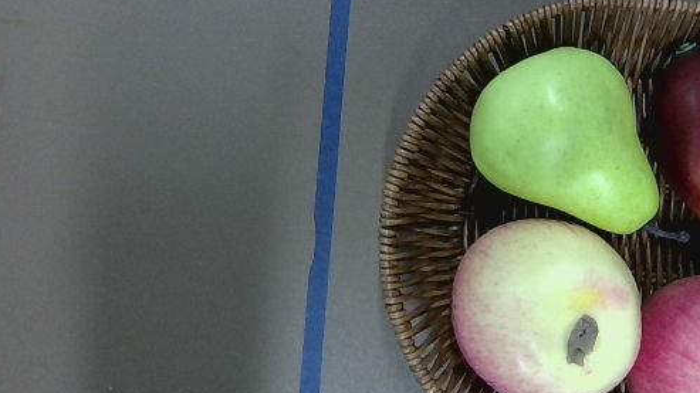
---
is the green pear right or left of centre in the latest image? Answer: right
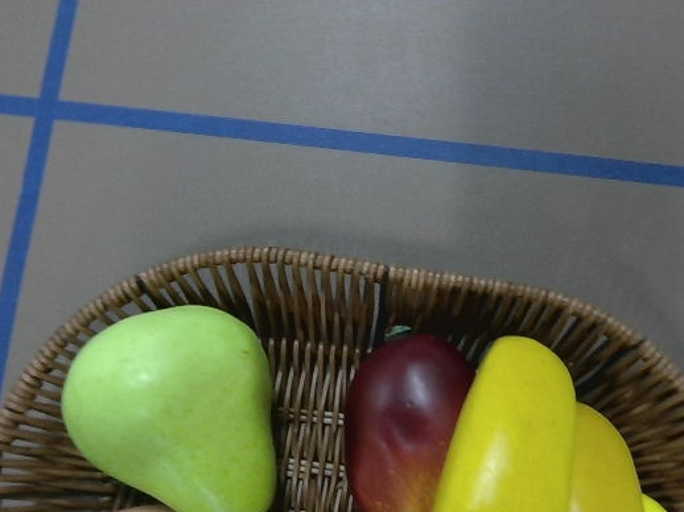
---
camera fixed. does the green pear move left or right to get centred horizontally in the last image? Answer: right
